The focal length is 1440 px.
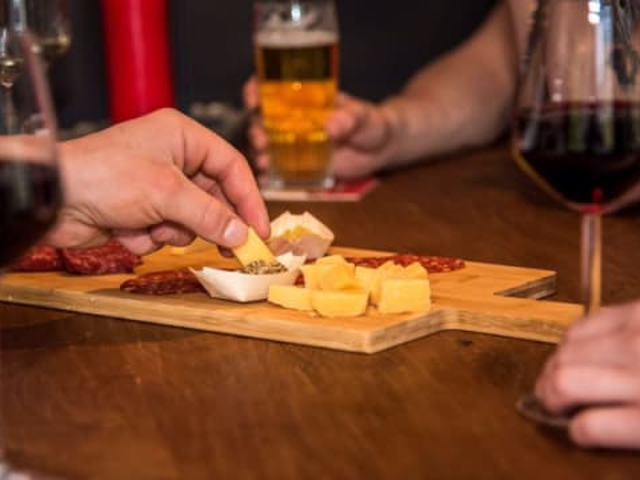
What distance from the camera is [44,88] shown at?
1.00 metres

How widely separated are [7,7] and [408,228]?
0.65 metres

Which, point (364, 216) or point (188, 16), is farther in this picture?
point (188, 16)

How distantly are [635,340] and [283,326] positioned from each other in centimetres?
43

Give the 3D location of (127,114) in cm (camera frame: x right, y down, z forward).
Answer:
(-37, -24, 279)

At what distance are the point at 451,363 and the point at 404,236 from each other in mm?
673

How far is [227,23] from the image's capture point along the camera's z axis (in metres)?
3.41

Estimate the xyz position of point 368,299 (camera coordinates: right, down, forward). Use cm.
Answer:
(5, 6, 151)

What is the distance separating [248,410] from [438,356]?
0.25 metres

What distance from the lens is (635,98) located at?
1.15 m

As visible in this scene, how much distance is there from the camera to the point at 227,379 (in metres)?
1.31

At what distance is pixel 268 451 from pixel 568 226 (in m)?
1.05

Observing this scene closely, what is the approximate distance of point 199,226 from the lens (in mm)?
1557

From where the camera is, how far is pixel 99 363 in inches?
54.0

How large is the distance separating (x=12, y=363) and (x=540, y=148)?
0.55m

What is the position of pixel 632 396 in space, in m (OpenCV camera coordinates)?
(0.23, 0.12, 1.09)

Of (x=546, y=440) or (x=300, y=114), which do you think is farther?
(x=300, y=114)

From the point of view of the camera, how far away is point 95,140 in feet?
5.08

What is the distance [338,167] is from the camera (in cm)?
257

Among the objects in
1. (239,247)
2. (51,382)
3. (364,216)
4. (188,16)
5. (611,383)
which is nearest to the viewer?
(611,383)

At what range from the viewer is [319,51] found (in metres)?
2.35

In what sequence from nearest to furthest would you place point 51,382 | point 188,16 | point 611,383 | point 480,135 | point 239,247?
point 611,383
point 51,382
point 239,247
point 480,135
point 188,16
